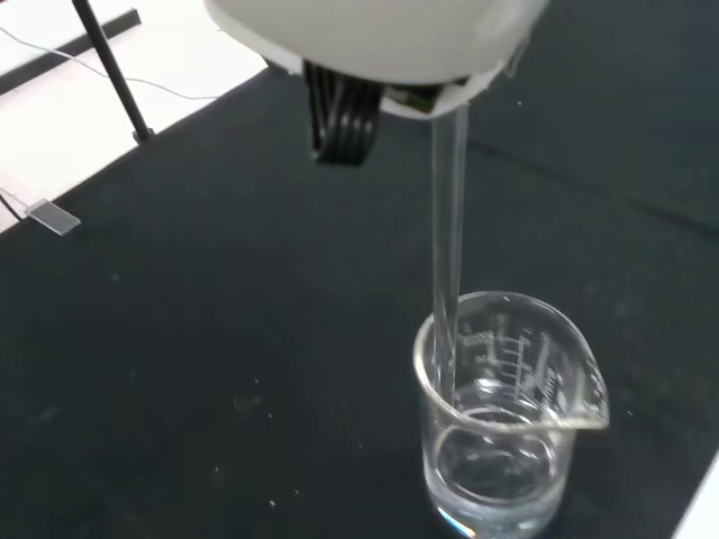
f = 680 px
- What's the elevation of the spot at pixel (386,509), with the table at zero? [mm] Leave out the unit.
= 0
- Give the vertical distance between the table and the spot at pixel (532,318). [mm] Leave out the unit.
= 89
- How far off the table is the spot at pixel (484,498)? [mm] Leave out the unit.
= 44
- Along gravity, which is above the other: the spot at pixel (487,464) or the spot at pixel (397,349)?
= spot at pixel (487,464)
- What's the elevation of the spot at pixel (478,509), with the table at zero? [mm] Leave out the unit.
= 34
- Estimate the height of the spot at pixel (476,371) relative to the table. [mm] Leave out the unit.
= 49
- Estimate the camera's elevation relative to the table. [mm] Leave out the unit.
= 317
